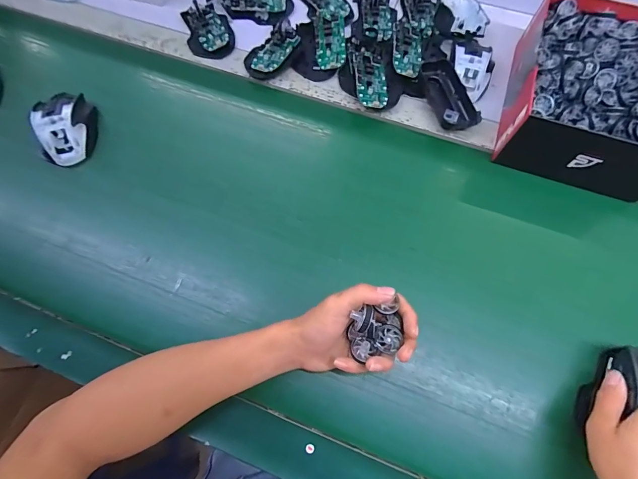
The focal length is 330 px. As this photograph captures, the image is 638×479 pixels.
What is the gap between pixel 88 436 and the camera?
0.268m

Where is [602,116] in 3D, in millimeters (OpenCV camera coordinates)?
(386, -168, 451)

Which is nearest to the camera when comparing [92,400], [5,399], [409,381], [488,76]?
[92,400]

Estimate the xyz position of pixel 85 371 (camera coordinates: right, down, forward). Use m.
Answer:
(-0.260, 0.147, 0.369)

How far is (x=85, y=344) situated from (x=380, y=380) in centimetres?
33.3

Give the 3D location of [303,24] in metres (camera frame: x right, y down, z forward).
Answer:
(-0.025, -0.348, 0.537)

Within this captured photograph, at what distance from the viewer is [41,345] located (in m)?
0.370

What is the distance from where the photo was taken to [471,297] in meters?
0.590

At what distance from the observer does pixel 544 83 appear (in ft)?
1.454

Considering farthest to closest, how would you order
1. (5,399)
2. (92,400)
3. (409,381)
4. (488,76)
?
(488,76) → (5,399) → (409,381) → (92,400)

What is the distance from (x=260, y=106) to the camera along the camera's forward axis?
489 mm

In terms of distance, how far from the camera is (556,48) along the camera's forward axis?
44.3cm

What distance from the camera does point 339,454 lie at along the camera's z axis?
13.11 inches

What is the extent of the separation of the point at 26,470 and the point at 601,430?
1.573 feet

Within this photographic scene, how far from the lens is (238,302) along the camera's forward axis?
1.266 feet

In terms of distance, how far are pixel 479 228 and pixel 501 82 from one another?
22.8 centimetres

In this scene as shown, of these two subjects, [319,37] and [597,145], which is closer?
[597,145]

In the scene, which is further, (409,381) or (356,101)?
(356,101)

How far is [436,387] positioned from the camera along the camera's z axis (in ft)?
1.149

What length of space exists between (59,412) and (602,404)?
1.637 feet

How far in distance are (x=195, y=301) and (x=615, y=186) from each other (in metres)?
0.533

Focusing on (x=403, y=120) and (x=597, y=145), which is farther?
(x=403, y=120)

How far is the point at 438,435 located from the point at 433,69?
1.587ft
